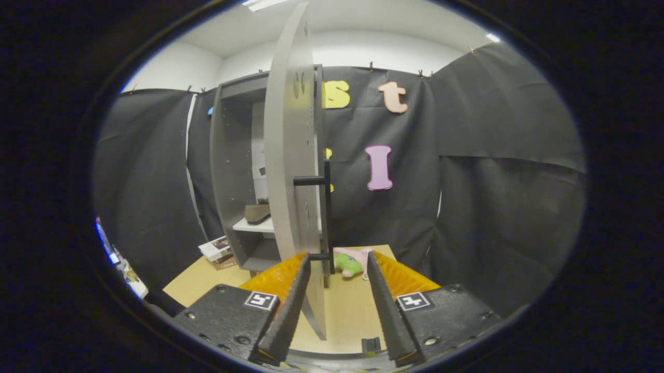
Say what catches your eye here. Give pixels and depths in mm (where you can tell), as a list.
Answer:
- black bar handle [327,212]
- grey shoe cabinet [228,171]: 551 mm
- table [207,280]: 549 mm
- white shelf [261,227]: 558 mm

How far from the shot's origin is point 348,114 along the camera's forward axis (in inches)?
37.72

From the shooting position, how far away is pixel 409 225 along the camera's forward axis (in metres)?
1.13

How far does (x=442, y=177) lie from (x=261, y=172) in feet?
3.67

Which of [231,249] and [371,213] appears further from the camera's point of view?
[371,213]

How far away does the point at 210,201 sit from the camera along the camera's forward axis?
98.3 centimetres

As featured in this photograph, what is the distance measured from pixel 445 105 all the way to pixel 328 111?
78.2 cm

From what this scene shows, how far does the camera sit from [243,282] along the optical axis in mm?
602

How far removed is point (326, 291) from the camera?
57.9 centimetres

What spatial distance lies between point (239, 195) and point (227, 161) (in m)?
0.17

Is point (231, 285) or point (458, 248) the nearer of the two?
point (231, 285)

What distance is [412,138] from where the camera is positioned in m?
1.00

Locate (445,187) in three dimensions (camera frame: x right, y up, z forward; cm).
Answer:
(73.3, 4.3, 99.5)

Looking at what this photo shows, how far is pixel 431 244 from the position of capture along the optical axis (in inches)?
46.10

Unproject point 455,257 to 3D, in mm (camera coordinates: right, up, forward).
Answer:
(786, -495, 860)

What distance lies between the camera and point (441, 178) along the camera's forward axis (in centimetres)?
103.0

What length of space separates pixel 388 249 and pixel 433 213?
1.599 feet

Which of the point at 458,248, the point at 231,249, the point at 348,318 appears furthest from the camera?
the point at 458,248
